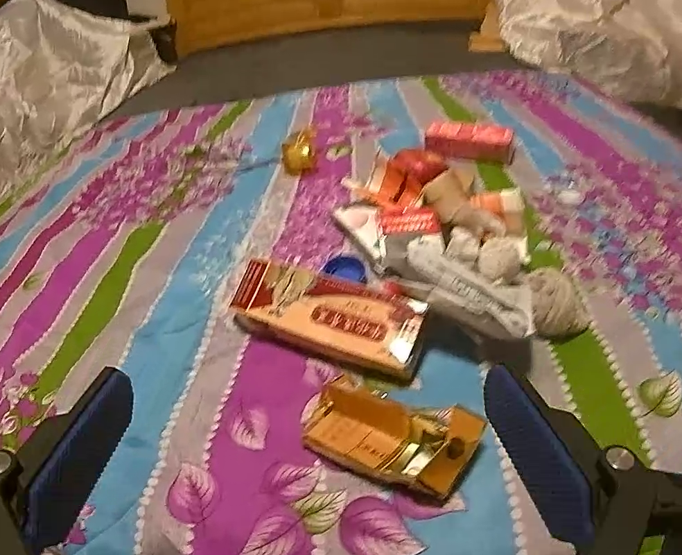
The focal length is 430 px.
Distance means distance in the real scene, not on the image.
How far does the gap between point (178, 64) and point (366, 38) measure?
32.24 inches

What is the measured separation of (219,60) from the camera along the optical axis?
57.20 inches

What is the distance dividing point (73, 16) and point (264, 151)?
1344mm

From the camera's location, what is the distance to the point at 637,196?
450 mm

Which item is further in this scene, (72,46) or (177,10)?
(177,10)

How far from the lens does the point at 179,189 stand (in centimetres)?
62.6

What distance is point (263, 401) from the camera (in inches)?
11.87

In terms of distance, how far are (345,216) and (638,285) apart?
0.322 m

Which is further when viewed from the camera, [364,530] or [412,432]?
[412,432]

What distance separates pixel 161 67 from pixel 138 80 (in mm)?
135

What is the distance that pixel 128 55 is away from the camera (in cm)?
130.5

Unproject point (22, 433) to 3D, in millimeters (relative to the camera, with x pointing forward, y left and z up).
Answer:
(271, 269, -141)

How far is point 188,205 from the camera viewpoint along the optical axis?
57.5 centimetres

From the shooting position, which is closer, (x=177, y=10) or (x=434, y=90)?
(x=434, y=90)

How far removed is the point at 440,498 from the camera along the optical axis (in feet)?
0.741

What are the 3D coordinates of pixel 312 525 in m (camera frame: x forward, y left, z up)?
(0.218, 0.014, -0.146)

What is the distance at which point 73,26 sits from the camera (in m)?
1.200

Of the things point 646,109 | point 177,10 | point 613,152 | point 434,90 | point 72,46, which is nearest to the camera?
point 613,152

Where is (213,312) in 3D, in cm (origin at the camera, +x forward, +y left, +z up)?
(38.2, 11.8, -3.3)

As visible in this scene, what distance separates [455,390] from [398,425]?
6.7 centimetres

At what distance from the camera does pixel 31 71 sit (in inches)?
44.04

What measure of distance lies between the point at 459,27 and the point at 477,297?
5.347ft

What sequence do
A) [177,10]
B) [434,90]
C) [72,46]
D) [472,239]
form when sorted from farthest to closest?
[177,10]
[72,46]
[434,90]
[472,239]
